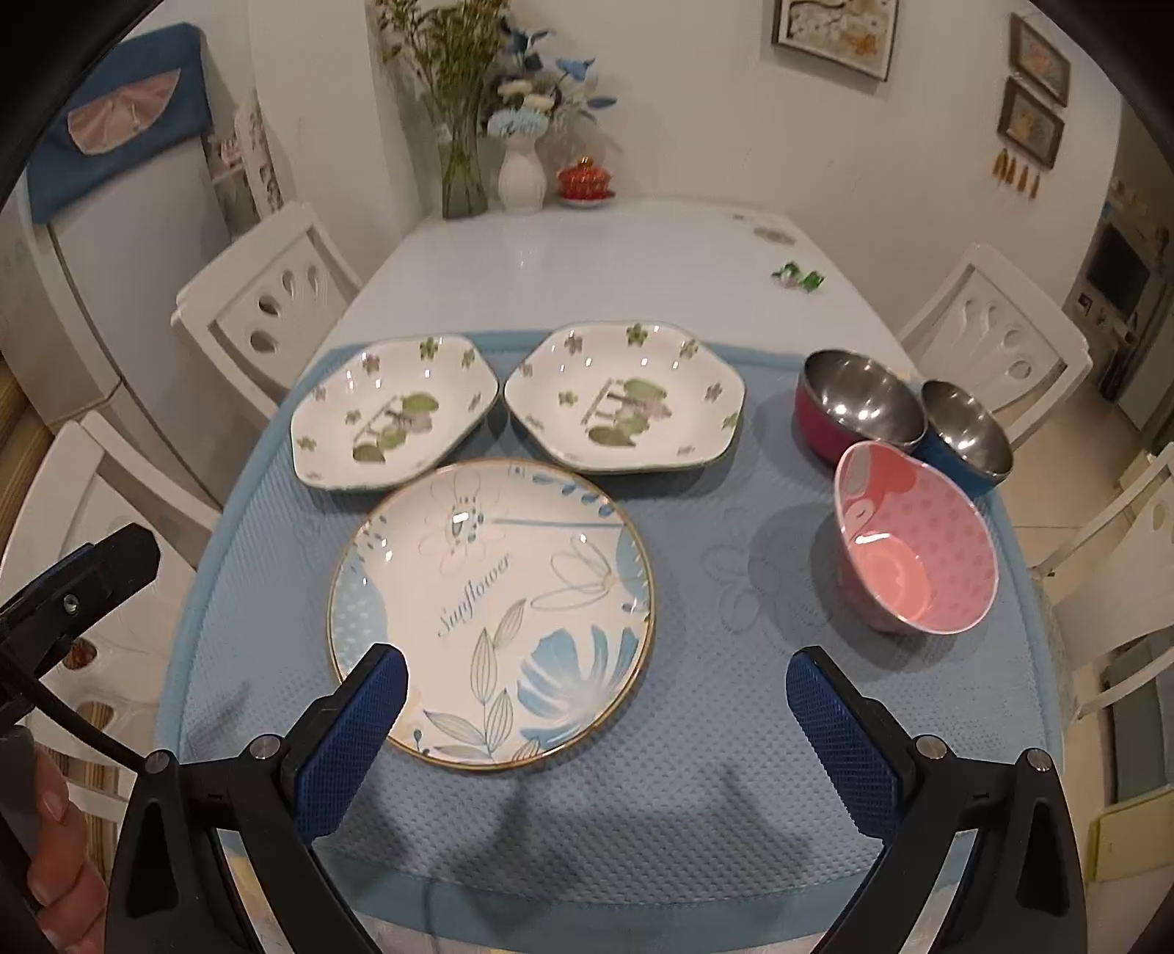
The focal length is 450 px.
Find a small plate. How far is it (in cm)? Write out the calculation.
Location: (613, 398)
Opposite edges: (506, 398), (744, 398)
Size in the image = 744 - 506 = 238 px
Actual size ≈ 19.1 cm
Distance = focal length · actual size / size in the image = 450 · 19.1 / 238 = 36.1 cm
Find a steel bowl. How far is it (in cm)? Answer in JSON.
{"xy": [850, 398], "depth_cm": 34.7}
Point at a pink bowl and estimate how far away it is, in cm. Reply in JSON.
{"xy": [919, 568], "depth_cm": 28.2}
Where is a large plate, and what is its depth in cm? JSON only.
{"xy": [503, 574], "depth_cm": 28.5}
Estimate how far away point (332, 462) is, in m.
0.335
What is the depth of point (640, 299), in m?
0.506
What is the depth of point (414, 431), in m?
0.358
